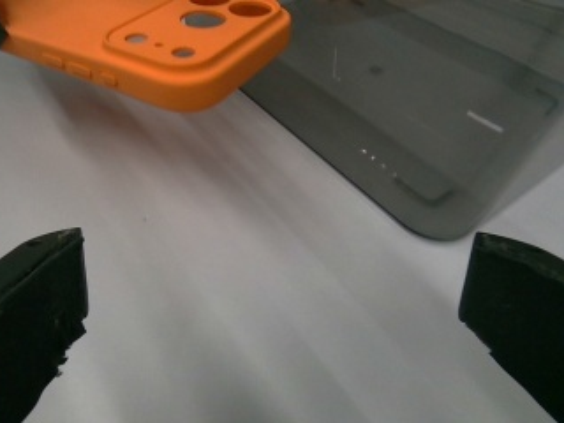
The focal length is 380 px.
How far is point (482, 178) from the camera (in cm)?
18.6
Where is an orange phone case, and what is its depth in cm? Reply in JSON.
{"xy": [170, 50], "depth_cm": 12.8}
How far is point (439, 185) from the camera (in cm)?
18.4
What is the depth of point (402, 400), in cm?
13.0
